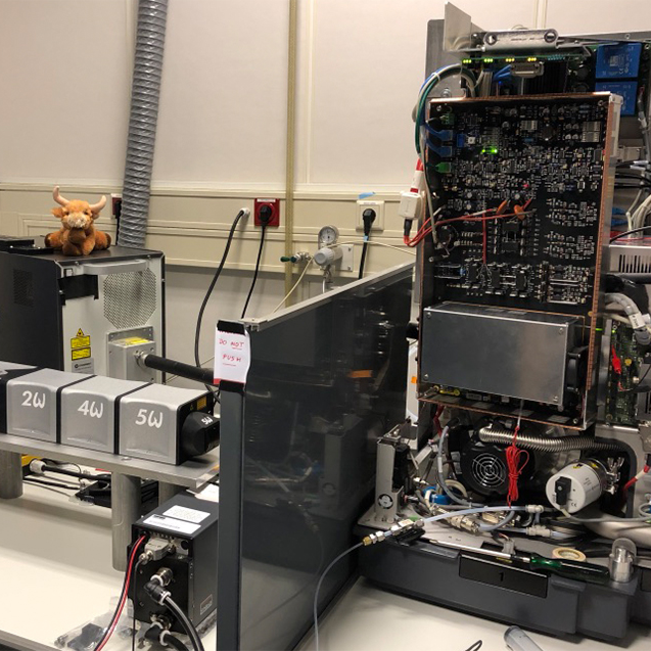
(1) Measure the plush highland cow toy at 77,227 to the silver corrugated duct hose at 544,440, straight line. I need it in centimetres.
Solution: They're about 113.2 centimetres apart.
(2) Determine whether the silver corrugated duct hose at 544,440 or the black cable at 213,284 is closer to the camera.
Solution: Should be the silver corrugated duct hose.
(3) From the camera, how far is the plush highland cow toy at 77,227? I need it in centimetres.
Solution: The plush highland cow toy at 77,227 sits about 239.8 centimetres away.
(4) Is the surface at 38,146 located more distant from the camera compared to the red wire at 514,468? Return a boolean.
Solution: True
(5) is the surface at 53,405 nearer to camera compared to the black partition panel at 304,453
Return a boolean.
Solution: False
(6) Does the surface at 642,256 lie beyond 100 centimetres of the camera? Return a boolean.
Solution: True
